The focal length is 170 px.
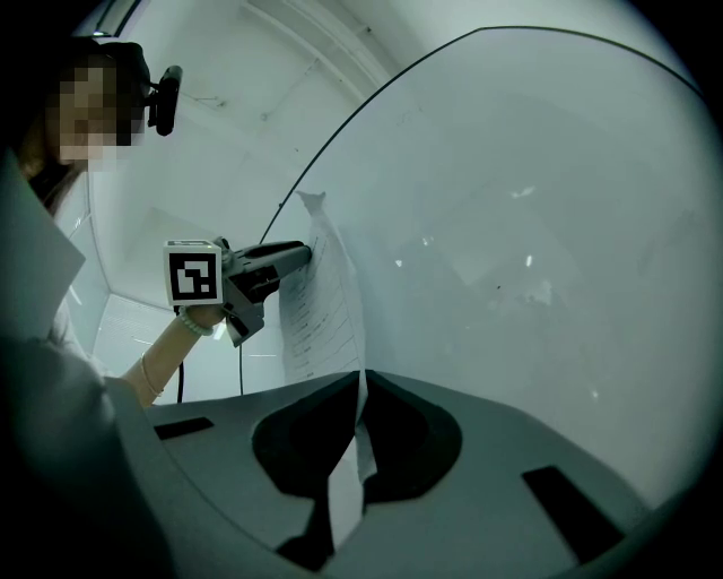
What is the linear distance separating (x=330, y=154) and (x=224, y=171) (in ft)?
8.056

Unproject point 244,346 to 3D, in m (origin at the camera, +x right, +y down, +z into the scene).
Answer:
(-0.373, 0.183, 0.457)

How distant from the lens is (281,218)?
465mm

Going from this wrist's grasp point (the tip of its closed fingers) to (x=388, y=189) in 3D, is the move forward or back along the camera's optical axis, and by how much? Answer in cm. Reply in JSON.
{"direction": "forward", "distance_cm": 6.8}

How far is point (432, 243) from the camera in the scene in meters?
0.125

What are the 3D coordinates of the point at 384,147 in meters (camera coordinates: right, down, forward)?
(0.031, -0.201, 0.202)

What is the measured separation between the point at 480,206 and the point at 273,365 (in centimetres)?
35.8

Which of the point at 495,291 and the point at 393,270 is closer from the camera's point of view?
the point at 495,291

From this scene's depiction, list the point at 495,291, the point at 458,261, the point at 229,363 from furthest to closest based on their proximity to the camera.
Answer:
the point at 229,363
the point at 458,261
the point at 495,291

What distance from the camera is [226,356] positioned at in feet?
7.473

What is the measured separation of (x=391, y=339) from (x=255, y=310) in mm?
206

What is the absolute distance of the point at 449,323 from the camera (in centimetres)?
10.4

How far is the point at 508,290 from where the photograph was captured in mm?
83

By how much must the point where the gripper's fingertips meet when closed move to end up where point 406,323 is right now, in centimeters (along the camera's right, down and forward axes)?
(3.9, -2.6, 1.8)

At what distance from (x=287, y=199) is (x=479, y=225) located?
552 mm

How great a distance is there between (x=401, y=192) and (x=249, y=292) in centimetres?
23.1

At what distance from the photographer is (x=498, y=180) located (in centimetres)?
9.5

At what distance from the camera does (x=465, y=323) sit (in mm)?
96

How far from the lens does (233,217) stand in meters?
2.179

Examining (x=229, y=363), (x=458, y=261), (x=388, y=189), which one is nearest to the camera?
(x=458, y=261)

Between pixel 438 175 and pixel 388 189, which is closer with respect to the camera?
pixel 438 175

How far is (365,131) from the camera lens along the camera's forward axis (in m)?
0.260

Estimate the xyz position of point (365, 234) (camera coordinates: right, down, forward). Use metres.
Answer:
(0.002, -0.059, 0.180)

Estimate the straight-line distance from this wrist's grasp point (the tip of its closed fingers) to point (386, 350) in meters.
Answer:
0.035

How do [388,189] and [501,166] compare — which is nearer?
[501,166]

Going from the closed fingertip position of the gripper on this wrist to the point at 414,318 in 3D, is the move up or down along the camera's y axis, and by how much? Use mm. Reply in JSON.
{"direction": "up", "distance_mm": 31}

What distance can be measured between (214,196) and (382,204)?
295.1 cm
